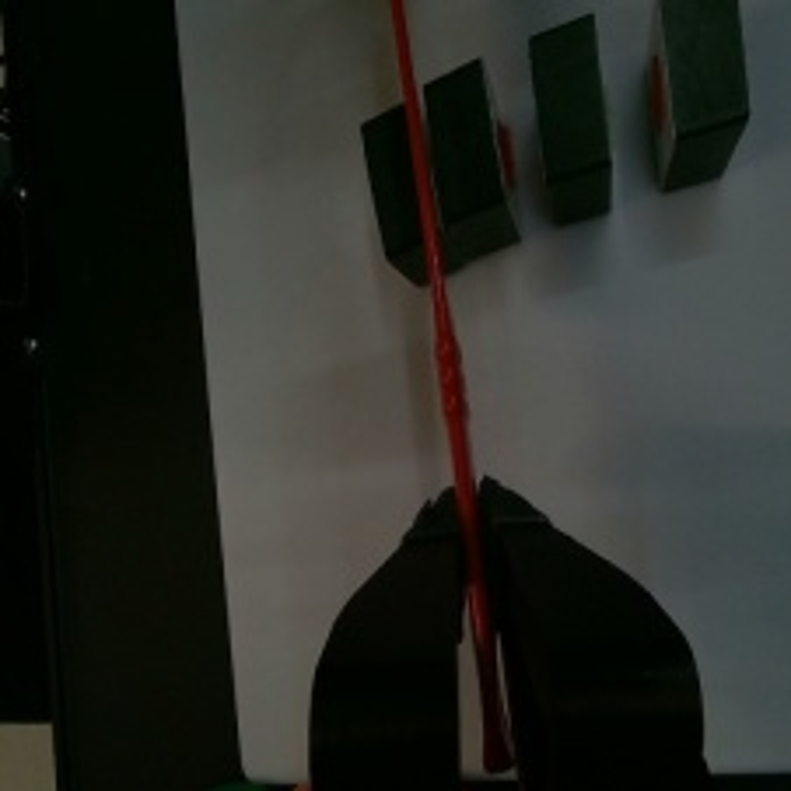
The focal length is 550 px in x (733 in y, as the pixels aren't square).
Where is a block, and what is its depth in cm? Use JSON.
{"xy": [575, 134], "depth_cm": 15.6}
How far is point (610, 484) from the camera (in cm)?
18.5
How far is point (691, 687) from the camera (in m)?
0.072
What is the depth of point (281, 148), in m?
0.221
